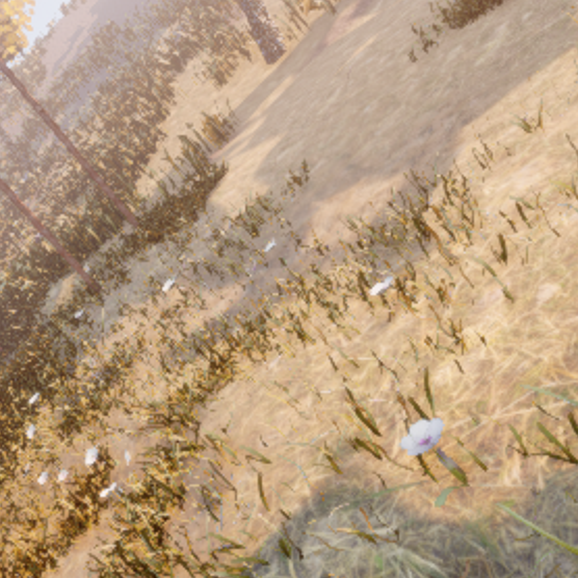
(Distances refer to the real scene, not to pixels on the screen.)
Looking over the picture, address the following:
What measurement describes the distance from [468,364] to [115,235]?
17.7m

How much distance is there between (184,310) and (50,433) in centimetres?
311

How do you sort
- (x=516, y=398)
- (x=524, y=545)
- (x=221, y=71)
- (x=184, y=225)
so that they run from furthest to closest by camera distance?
(x=221, y=71) → (x=184, y=225) → (x=516, y=398) → (x=524, y=545)

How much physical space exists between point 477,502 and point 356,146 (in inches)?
348

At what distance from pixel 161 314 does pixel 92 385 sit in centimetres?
175

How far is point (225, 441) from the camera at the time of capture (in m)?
6.06

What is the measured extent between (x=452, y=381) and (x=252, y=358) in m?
2.95

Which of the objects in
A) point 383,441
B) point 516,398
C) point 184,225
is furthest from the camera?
point 184,225

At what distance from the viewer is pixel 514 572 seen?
3.13 metres

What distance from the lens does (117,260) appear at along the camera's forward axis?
15.7 m

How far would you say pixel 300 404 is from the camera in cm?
549

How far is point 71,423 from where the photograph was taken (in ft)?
33.5

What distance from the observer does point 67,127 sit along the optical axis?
148 feet

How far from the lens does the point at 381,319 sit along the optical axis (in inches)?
236

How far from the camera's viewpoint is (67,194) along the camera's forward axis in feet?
110

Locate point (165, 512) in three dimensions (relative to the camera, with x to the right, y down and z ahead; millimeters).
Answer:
(-1138, 2052, 5766)

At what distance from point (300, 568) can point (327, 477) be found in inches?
29.2

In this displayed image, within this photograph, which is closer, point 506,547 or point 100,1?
point 506,547

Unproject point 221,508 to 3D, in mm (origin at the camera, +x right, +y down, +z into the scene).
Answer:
(-523, 1685, 4866)

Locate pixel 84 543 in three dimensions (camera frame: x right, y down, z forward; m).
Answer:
(-2.52, 3.13, 7.56)

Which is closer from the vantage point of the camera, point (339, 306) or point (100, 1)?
point (339, 306)

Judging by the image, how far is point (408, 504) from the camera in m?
3.70

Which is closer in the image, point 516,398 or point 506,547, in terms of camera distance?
point 506,547
